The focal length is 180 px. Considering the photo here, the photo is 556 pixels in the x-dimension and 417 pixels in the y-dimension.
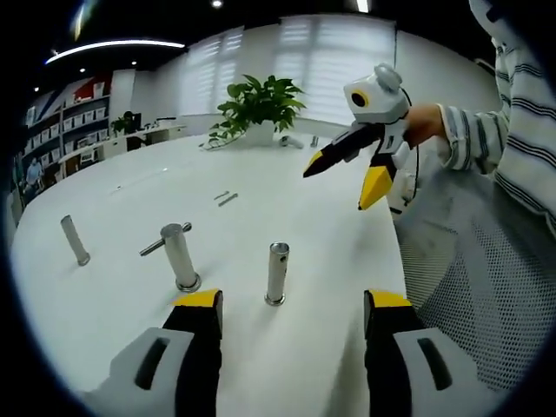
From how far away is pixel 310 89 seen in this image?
6.813 feet

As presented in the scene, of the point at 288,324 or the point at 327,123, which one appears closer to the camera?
the point at 288,324

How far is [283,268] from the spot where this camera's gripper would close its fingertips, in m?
0.024

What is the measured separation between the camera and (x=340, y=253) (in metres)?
0.225

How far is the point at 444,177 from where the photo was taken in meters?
0.231

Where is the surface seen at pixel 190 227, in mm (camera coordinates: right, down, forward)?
(-84, 13, 138)

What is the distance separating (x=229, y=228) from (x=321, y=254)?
5.00 inches

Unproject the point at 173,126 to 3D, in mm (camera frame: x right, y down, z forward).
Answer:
(-2042, -1494, 2469)

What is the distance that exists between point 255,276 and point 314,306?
0.065m

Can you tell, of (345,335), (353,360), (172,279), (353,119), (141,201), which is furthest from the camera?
(353,119)

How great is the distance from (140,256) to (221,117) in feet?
10.662

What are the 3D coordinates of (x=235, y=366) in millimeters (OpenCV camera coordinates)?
(-40, 111, 93)

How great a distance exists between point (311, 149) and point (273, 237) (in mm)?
773

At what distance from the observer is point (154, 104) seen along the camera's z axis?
3.181m

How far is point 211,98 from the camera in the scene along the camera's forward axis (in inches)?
104.51

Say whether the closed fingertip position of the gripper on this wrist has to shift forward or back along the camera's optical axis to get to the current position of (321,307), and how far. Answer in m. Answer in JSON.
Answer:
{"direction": "forward", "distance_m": 0.037}

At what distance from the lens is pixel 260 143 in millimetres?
818

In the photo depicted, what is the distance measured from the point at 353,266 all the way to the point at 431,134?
8.67 inches

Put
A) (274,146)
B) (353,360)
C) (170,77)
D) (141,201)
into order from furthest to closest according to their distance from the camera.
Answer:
(170,77) → (274,146) → (141,201) → (353,360)

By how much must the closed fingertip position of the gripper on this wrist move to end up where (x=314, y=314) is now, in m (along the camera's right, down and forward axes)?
(0.018, 0.033, 0.029)

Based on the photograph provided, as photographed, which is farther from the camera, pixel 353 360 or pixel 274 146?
pixel 274 146

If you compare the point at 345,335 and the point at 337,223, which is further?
the point at 337,223

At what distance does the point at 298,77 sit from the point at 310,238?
8.579ft

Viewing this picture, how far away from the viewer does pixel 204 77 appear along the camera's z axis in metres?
2.515

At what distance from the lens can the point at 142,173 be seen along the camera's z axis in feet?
1.270

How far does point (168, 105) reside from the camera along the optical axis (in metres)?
3.040

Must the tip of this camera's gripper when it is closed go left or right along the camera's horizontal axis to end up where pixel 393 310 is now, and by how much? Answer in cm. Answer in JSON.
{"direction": "right", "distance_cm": 5.1}
